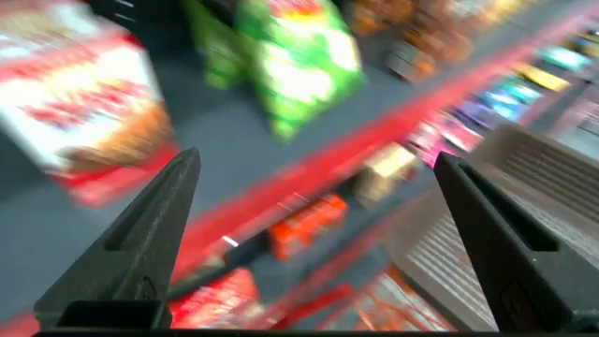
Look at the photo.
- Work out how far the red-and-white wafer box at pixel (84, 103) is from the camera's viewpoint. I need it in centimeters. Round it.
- 23 cm
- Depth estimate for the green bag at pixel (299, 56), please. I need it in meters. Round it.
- 0.34 m
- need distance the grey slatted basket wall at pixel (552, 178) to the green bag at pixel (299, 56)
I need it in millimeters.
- 409 mm
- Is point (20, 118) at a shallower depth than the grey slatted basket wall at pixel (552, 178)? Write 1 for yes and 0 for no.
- 1
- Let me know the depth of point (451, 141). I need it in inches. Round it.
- 38 in
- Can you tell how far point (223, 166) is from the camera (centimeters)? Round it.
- 34 cm
